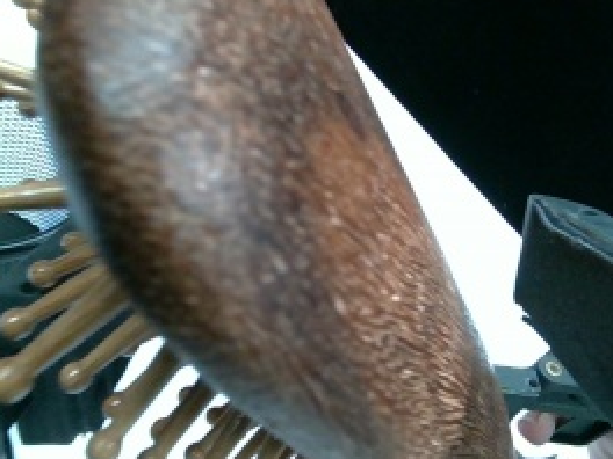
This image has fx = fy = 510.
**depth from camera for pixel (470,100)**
~1.004 meters

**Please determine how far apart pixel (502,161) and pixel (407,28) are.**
~0.340 meters

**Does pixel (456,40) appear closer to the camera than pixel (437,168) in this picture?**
No

